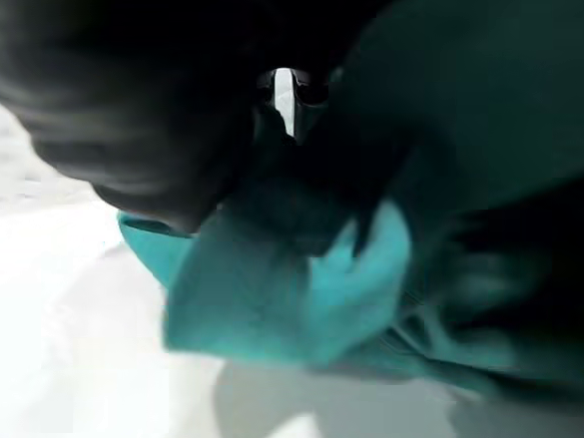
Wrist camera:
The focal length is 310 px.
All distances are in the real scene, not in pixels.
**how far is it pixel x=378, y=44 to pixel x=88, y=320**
14.1cm

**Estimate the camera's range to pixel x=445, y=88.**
7.3cm

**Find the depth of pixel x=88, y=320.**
12.6cm

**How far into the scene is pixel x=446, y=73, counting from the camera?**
7.2cm

